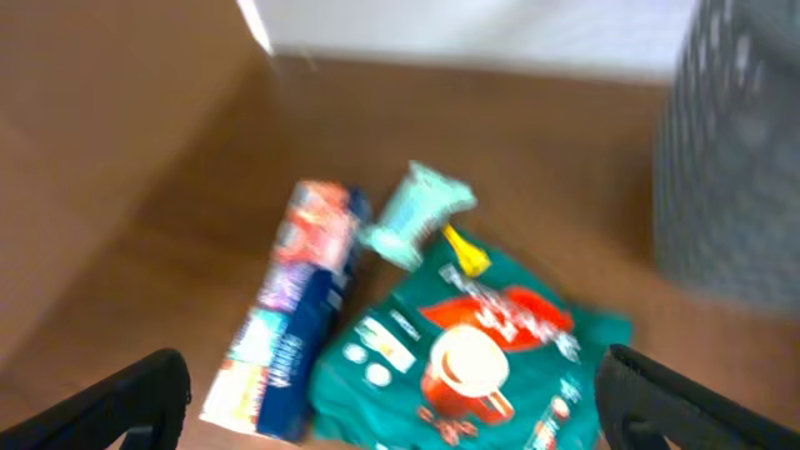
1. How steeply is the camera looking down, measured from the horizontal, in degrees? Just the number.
54
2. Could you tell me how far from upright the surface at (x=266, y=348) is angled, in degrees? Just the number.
83
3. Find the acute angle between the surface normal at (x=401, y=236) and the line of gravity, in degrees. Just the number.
7
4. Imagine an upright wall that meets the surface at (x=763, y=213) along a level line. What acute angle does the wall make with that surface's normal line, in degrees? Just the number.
83
